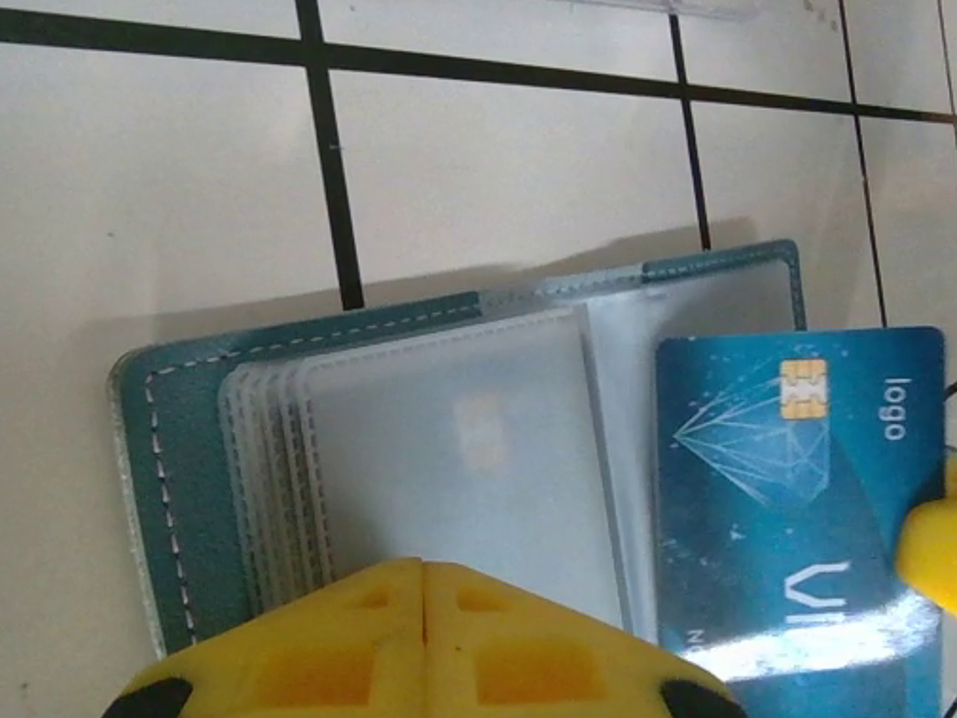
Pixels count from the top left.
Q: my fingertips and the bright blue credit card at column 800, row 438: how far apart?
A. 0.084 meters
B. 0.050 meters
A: A.
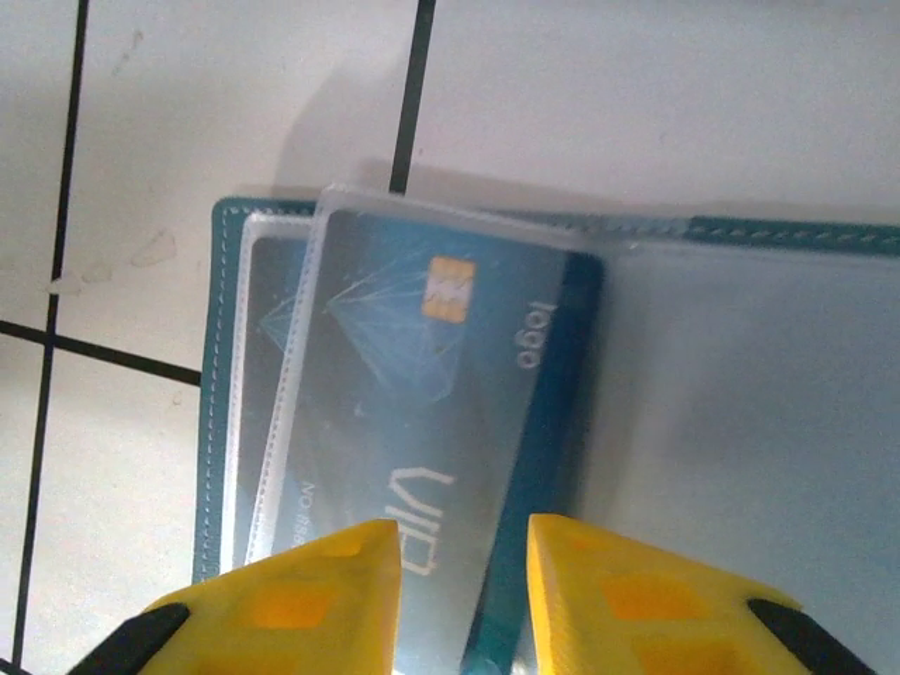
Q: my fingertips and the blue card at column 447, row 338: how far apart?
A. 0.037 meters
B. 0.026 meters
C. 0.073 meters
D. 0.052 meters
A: A.
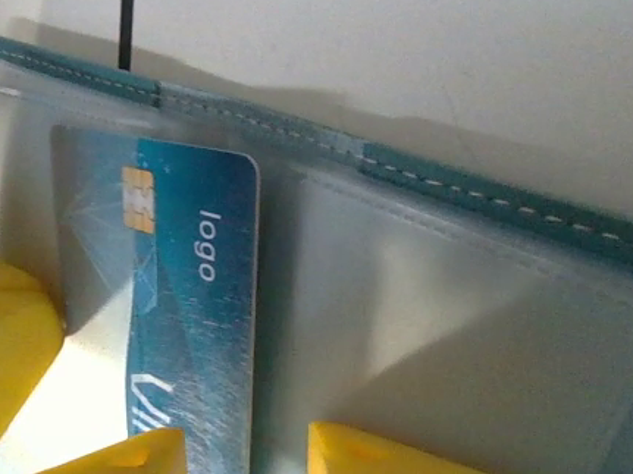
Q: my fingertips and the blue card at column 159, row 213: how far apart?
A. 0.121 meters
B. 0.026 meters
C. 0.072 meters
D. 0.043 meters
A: D.
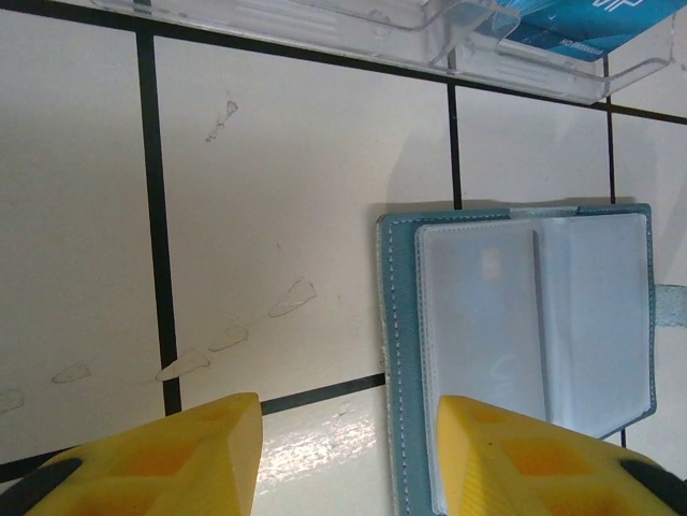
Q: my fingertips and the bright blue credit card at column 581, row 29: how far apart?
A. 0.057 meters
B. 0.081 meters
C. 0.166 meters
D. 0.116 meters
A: C.
